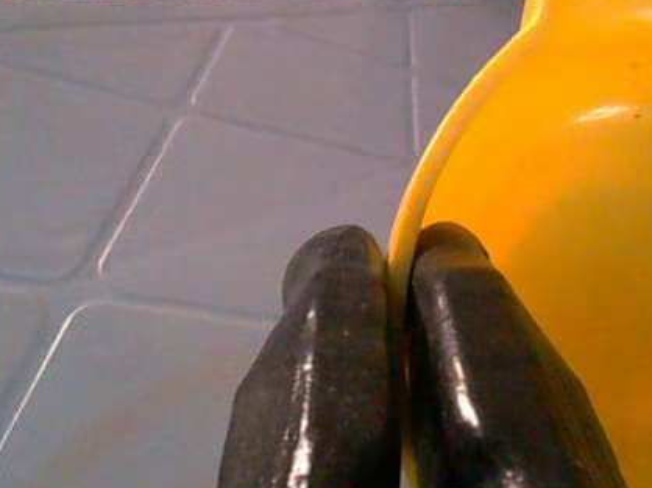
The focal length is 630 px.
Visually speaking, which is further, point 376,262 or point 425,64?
point 425,64

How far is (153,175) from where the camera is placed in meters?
0.201

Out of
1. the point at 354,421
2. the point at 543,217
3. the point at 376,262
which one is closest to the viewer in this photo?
the point at 354,421

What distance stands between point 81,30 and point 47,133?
0.067 m

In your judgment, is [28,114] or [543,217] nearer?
[543,217]

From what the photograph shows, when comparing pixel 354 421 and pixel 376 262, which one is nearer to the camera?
pixel 354 421

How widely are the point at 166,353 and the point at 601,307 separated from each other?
10.3cm

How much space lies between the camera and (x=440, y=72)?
0.337 m

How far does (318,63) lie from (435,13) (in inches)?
5.86

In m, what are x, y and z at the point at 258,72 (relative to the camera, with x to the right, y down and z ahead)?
(-0.029, -0.074, 0.269)

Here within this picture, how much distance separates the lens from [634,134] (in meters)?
0.133

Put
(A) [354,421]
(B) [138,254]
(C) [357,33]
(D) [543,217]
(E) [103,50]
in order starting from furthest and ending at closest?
(C) [357,33] → (E) [103,50] → (B) [138,254] → (D) [543,217] → (A) [354,421]

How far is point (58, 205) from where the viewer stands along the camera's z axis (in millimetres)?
179

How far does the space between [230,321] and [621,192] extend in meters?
0.102

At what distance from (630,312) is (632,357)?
0.010 meters

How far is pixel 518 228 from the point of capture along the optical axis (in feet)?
0.424

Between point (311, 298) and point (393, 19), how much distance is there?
0.332 metres

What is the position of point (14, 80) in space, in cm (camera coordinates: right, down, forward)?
(-10.2, -5.4, 21.0)

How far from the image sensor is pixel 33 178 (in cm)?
18.3

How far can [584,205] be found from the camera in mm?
133

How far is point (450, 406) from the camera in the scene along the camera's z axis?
0.063 m

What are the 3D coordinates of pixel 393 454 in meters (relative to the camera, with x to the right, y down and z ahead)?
(0.007, 0.020, 0.061)

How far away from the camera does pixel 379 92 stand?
0.972ft
